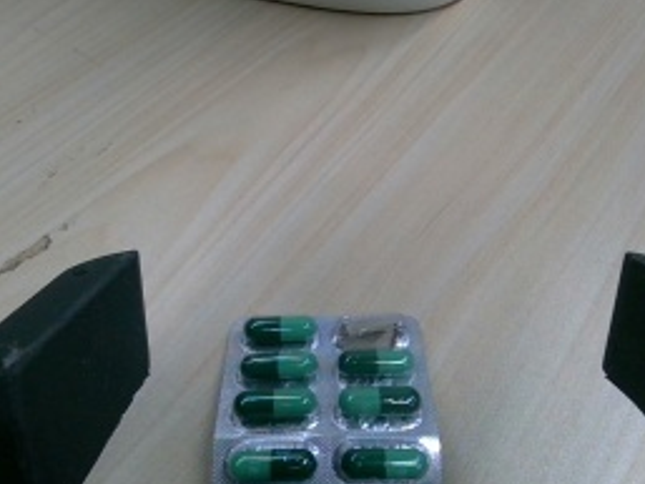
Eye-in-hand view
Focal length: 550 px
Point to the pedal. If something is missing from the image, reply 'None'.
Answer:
None
Judging from the image, how far is the surface at (570, 257) from the blister pack @ (327, 435)? Say it as you would aloud. If something is missing from the image, reply 'None'.
Answer:
four inches
